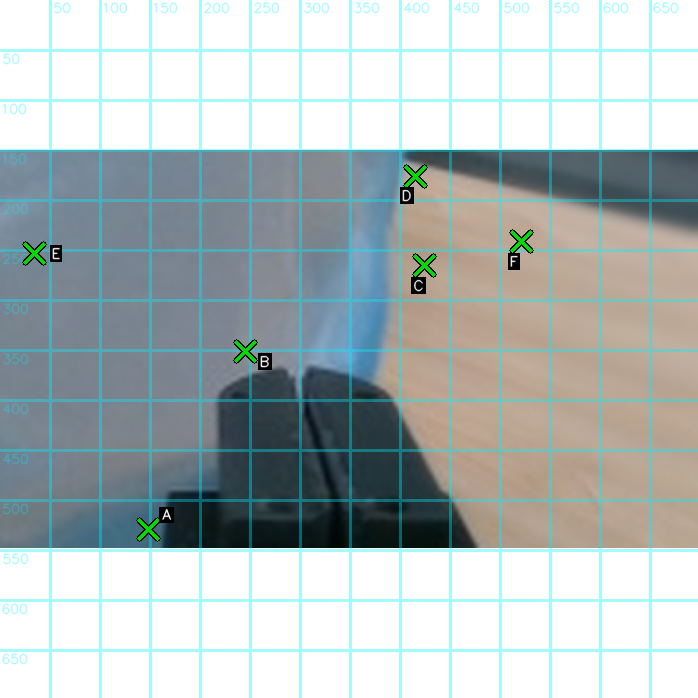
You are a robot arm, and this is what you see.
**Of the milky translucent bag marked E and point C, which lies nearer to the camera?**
milky translucent bag marked E

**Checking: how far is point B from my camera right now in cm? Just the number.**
22.1

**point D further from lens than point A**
Yep.

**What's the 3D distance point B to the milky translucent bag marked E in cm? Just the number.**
6.1

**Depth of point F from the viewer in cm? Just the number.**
52.7

